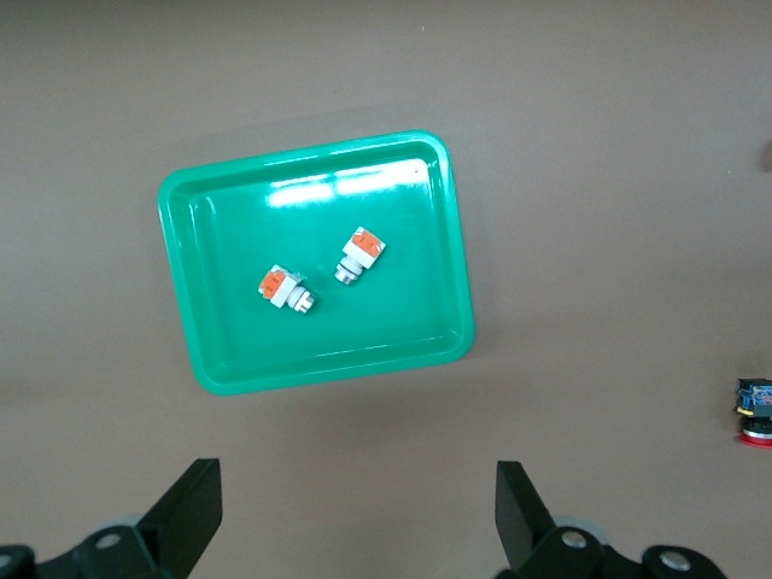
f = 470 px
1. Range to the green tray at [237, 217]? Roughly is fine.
approximately 22 inches
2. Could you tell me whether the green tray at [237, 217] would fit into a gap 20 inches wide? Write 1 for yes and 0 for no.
1
